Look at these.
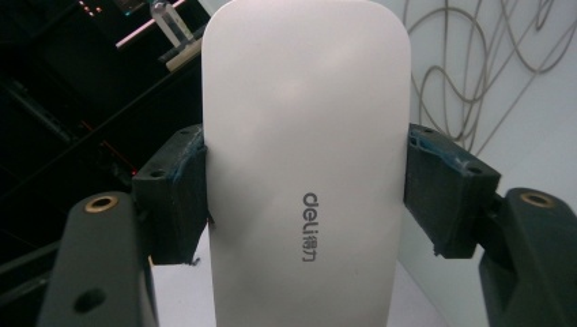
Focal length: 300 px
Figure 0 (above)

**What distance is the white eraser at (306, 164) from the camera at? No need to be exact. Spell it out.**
ten centimetres

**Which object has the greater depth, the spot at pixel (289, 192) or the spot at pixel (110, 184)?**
the spot at pixel (110, 184)

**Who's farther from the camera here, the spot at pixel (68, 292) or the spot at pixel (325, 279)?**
the spot at pixel (325, 279)

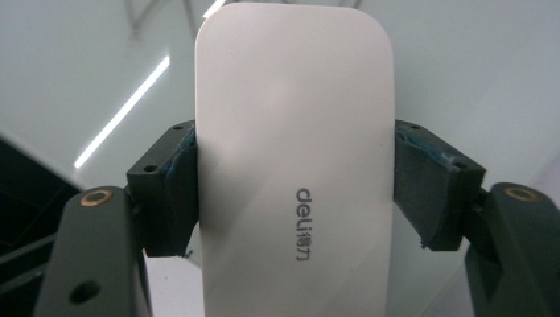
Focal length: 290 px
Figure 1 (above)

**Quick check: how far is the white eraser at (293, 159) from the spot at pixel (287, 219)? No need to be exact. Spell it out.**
two centimetres

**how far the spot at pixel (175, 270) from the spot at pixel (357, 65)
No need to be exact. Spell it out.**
thirty centimetres

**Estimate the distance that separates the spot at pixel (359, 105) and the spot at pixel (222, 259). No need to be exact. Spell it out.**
seven centimetres

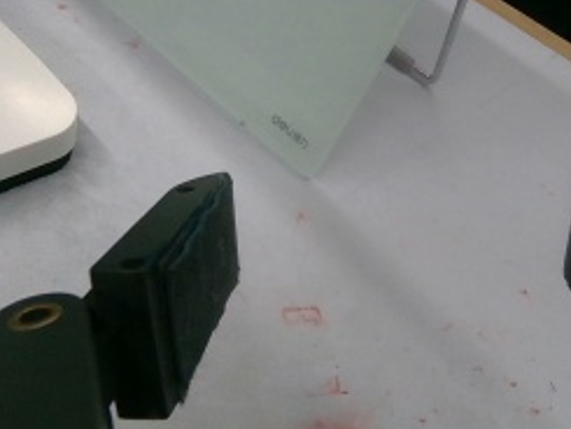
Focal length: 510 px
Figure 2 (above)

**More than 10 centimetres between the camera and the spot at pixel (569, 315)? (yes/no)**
yes

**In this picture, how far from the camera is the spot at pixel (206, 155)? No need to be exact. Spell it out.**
twenty-two centimetres

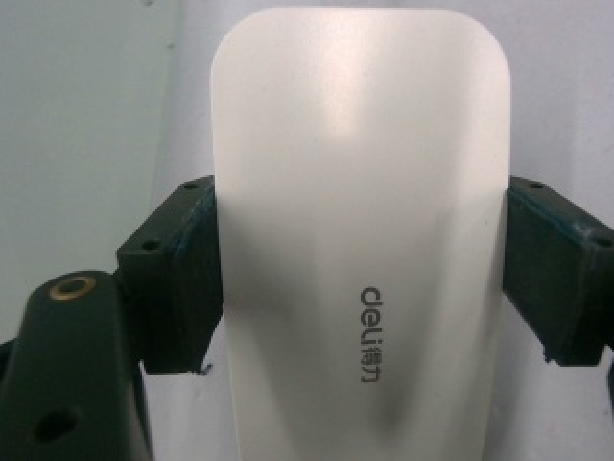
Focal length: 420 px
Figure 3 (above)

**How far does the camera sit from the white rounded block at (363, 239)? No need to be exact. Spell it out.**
nine centimetres

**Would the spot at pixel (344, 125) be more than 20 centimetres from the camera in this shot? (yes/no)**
no

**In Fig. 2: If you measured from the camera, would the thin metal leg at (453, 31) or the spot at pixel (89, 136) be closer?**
the spot at pixel (89, 136)

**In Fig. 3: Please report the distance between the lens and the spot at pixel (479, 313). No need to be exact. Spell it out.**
ten centimetres

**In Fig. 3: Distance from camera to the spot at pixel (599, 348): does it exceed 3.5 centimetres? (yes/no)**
yes

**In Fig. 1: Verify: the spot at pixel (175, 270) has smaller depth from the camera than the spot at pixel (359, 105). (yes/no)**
no

